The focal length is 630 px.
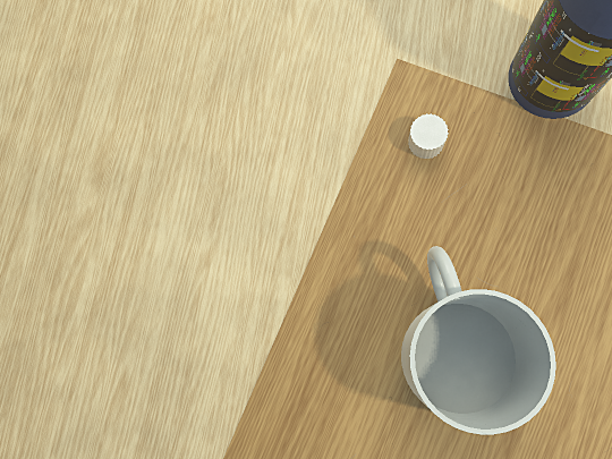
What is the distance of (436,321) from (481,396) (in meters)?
0.063

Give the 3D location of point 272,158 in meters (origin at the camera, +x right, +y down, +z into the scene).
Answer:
(-0.028, -0.059, 0.518)

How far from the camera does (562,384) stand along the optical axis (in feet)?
1.524

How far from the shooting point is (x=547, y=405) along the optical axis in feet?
1.519

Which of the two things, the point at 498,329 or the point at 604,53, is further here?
the point at 498,329

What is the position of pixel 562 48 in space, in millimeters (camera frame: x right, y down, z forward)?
(165, -117, 405)

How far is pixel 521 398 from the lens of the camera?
1.358 ft

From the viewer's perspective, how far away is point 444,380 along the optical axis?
1.538 feet

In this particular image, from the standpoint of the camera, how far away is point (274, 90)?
52.9cm

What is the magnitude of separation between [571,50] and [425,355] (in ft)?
0.771

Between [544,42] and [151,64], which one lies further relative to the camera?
[151,64]

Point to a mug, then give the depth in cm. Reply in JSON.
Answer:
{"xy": [477, 355], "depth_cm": 47.0}

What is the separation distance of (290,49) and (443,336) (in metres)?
0.269

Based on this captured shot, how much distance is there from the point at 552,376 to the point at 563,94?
0.206 metres

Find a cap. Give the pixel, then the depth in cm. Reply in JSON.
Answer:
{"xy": [427, 136], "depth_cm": 48.3}

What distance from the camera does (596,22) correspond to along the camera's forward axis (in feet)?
1.190

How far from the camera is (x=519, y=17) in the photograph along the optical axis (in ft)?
1.709

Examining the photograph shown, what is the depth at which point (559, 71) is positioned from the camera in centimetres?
42.9
